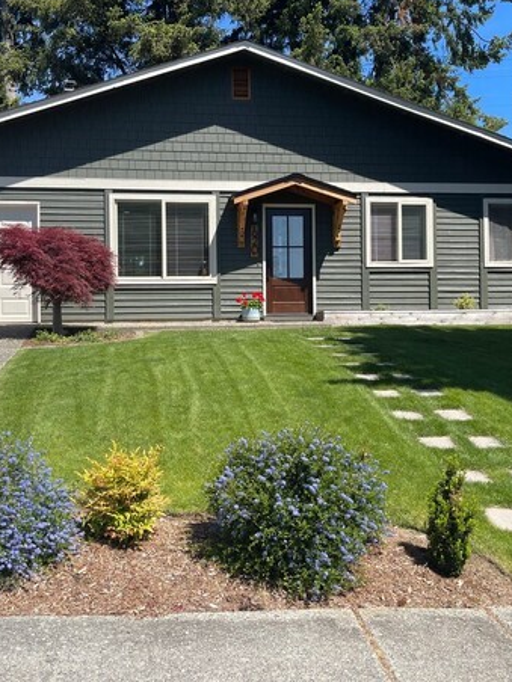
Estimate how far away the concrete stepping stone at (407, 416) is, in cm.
700.4
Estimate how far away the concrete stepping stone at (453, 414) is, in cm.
709.4
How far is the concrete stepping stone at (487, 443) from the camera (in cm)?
638.9
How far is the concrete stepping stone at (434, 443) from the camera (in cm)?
635.2
